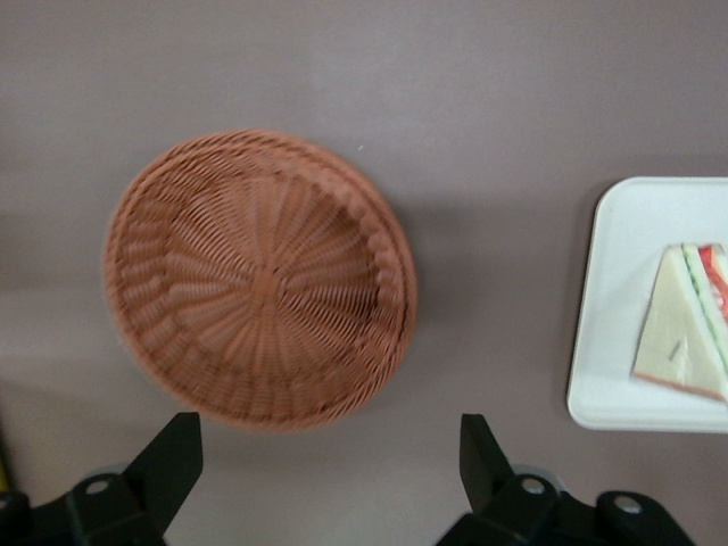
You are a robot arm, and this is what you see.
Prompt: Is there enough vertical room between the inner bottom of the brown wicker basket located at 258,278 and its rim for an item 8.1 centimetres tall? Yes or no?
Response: no

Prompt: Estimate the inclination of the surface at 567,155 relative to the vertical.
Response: 90°

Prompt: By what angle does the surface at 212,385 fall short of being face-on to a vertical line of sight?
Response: 51°

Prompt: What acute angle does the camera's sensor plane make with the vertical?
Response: 73°

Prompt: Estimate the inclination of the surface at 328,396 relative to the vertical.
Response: 34°

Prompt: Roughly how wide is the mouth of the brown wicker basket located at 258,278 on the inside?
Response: 27.6 centimetres

